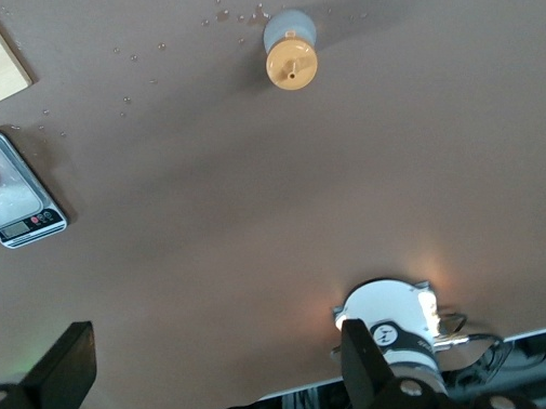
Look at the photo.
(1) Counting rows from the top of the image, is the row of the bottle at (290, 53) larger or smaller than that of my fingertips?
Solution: smaller
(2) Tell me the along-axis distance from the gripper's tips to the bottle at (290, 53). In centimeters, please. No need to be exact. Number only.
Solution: 28
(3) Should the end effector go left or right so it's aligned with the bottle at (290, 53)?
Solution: right
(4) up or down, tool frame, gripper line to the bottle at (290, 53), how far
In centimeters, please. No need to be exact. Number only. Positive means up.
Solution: 15
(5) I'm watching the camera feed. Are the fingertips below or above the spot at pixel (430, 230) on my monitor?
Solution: below
